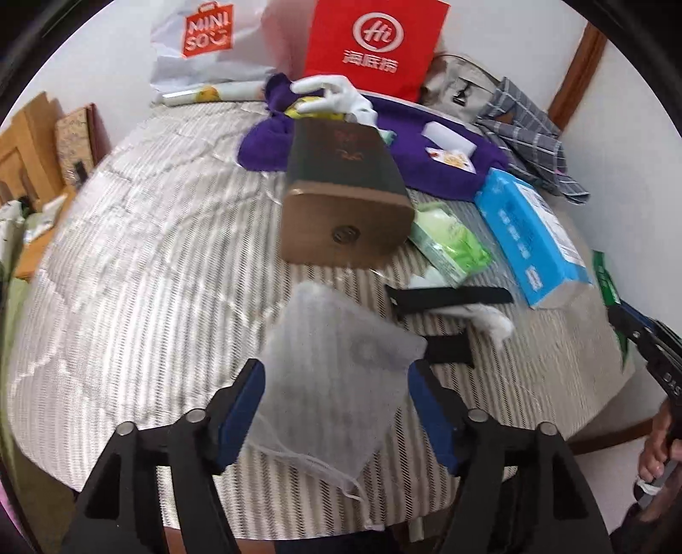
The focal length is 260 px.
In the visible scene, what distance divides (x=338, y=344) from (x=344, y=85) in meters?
0.28

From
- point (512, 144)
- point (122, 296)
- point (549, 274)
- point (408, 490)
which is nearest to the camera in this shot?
point (408, 490)

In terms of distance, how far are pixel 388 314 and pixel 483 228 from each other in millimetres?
183

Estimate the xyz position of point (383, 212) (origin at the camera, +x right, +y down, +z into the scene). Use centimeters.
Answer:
(2.7, -4.9, 14.6)

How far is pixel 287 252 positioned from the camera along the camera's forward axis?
0.562 feet

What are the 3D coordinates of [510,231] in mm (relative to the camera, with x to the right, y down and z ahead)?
(187, -70, 232)

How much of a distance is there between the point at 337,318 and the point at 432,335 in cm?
7.0

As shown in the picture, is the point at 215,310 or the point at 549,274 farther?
the point at 549,274

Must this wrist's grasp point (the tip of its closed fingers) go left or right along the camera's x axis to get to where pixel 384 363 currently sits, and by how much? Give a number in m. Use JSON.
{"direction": "right", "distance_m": 0.030}

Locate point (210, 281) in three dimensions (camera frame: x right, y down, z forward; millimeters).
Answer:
(-86, -10, 164)

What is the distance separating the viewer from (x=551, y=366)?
0.616 ft

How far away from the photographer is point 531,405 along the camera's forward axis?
0.16 meters

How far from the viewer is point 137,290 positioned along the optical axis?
147 mm

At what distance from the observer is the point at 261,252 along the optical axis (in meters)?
0.18

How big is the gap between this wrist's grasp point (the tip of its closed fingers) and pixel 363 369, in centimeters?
3.2

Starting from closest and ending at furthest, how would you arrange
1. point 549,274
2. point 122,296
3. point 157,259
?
1. point 122,296
2. point 157,259
3. point 549,274

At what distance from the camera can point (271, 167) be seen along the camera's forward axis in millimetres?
230

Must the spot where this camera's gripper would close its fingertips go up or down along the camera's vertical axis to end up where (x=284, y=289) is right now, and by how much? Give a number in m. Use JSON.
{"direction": "up", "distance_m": 0.039}

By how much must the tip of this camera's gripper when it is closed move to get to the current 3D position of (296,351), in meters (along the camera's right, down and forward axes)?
(-0.024, -0.002, 0.023)

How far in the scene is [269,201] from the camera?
0.21m

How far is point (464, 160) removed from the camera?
0.30 m

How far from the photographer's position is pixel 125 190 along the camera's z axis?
191mm

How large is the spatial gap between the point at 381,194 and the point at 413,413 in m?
0.13

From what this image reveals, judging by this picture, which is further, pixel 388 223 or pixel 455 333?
pixel 455 333

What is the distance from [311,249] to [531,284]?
214 mm

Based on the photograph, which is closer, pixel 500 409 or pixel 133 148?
pixel 500 409

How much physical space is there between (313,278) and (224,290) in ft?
0.20
